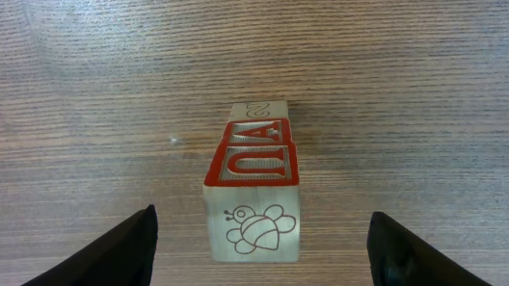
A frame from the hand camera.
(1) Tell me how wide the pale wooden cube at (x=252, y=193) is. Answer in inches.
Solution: It measures about 1.2 in.
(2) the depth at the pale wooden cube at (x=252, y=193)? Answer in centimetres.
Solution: Somewhere near 9.8 cm.
